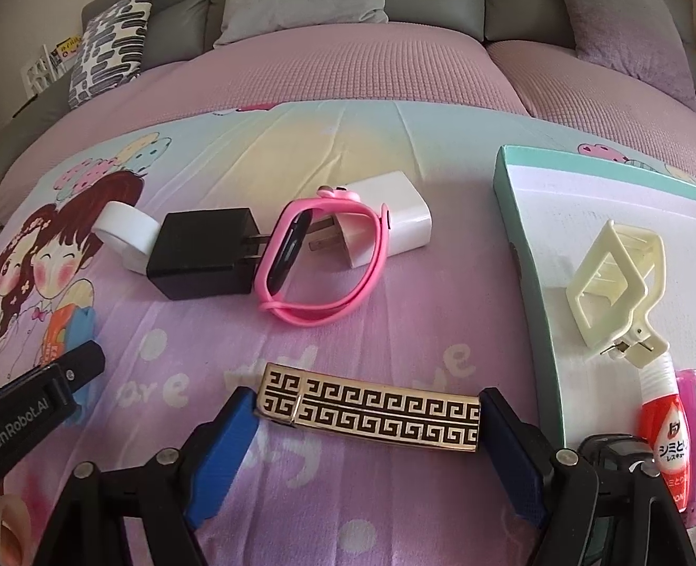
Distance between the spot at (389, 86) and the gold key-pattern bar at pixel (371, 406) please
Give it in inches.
13.1
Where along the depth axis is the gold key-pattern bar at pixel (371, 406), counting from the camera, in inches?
4.1
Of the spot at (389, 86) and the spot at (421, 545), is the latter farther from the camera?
No.
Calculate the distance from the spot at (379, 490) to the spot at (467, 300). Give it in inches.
3.5
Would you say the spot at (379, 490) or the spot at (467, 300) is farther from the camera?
spot at (467, 300)
